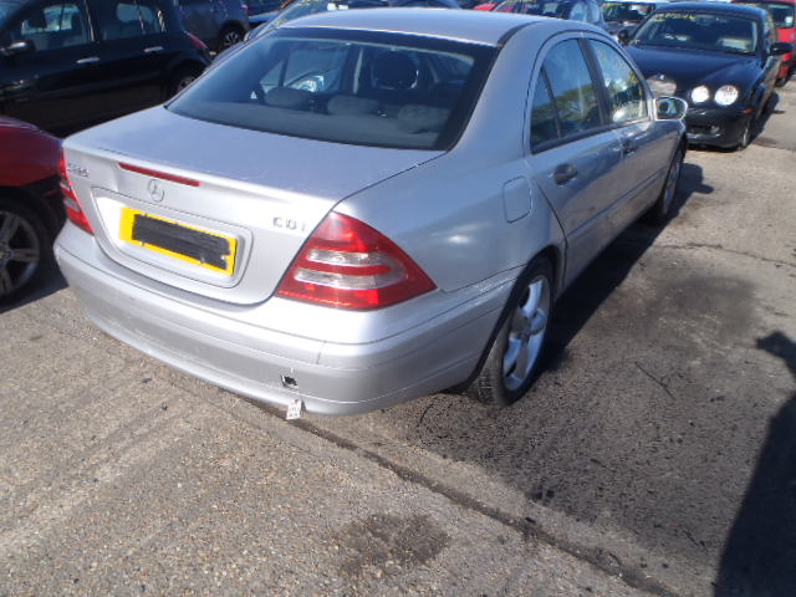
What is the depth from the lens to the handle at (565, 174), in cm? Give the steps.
Edge pixels: (553, 174), (578, 174)
True span across the line of sight ≈ 9.1 cm
Span in the image = 578 - 553 = 25 px
Focal length ≈ 640 px
Depth = focal length * true span / span in the image = 640 * 9.1 / 25 = 233.0 cm
